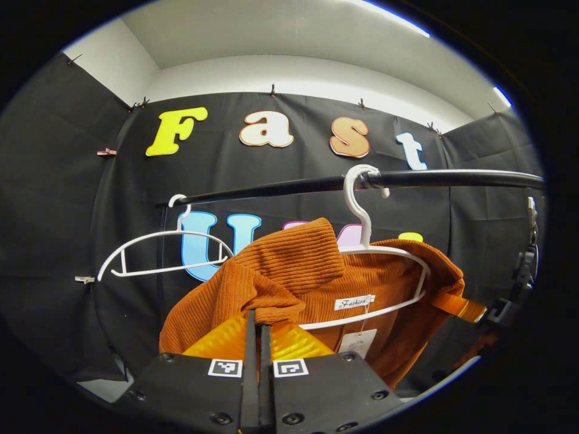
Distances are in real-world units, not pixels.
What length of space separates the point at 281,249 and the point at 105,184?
0.996m

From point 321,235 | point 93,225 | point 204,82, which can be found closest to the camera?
point 321,235

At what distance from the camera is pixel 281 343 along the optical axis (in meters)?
0.087

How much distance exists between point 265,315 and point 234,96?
1.085 metres

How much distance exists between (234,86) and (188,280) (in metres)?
1.213

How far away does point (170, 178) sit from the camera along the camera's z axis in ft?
2.259

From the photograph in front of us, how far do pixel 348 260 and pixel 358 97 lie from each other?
48.89 inches

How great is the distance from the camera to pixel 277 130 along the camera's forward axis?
77.9cm

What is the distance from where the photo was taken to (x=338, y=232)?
728 mm

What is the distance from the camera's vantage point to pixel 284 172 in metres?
0.759

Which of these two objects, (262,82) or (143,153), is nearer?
(143,153)

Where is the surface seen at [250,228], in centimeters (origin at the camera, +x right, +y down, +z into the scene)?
(-14.4, 5.0, 70.6)

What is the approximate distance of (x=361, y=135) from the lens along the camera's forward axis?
0.818 m

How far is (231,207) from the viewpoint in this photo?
717 mm

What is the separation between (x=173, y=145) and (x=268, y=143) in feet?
1.425

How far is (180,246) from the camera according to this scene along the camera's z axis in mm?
661

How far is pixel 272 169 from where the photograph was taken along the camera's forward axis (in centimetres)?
75.2

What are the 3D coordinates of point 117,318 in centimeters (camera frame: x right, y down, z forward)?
(-82.6, 58.6, 53.2)

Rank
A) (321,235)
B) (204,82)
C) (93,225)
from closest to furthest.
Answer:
(321,235) → (93,225) → (204,82)

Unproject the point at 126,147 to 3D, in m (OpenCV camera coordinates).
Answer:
(-0.801, -0.421, 0.657)

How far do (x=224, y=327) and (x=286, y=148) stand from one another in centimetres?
78.9

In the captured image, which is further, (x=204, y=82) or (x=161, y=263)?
(x=204, y=82)
